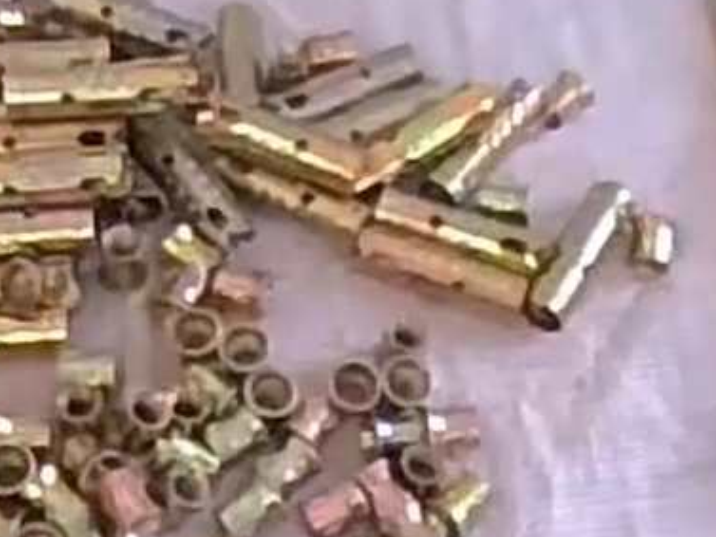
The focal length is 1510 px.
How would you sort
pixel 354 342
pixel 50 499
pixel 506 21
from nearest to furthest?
pixel 50 499
pixel 354 342
pixel 506 21

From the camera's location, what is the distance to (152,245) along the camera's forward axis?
34.9 cm

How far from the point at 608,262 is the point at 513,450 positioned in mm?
55

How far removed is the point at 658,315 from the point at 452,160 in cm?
6.1

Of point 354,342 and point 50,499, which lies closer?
point 50,499

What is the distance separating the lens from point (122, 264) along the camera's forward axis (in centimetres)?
34.6

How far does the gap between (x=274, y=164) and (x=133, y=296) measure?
0.149 ft

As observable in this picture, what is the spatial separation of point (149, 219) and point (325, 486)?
7.6 centimetres

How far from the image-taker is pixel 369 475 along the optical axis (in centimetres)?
32.4

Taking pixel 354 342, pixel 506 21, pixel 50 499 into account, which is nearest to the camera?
pixel 50 499

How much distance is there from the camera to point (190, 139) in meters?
0.356

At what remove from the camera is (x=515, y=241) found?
0.356m

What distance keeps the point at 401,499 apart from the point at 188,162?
0.311 ft

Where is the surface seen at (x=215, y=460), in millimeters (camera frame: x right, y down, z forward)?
(-30, 41, 322)

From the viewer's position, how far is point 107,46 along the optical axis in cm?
36.1

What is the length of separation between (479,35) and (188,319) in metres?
0.120

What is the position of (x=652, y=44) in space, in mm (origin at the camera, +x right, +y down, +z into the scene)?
(77, -59, 402)

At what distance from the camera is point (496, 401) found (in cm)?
34.5

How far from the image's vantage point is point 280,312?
0.353 meters

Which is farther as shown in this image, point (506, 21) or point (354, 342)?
point (506, 21)

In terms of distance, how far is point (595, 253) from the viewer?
35.8cm

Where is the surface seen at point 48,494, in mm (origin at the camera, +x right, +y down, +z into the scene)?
(-65, 47, 314)
